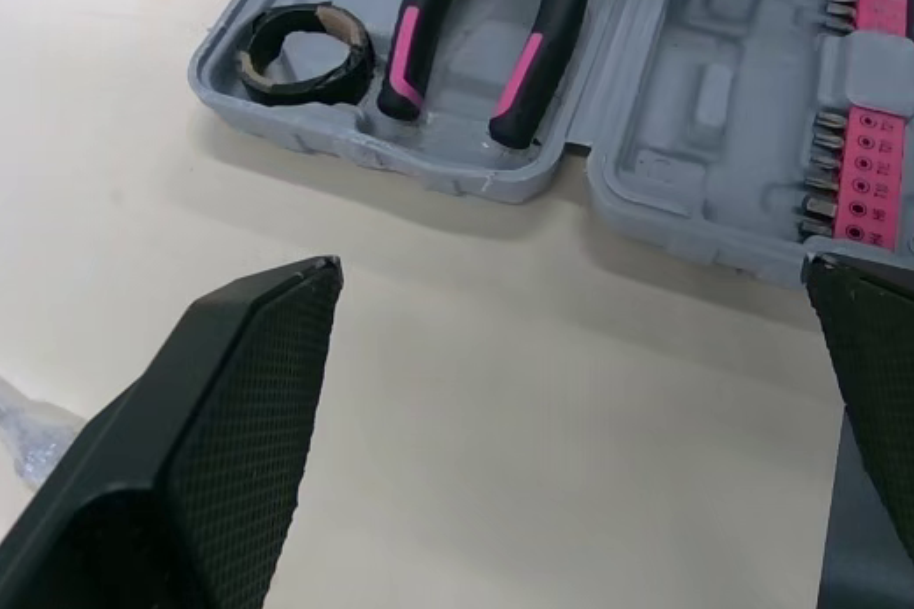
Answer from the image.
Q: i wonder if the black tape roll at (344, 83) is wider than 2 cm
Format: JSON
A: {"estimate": true}
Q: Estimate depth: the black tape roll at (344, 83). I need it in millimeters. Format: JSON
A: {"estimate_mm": 223}
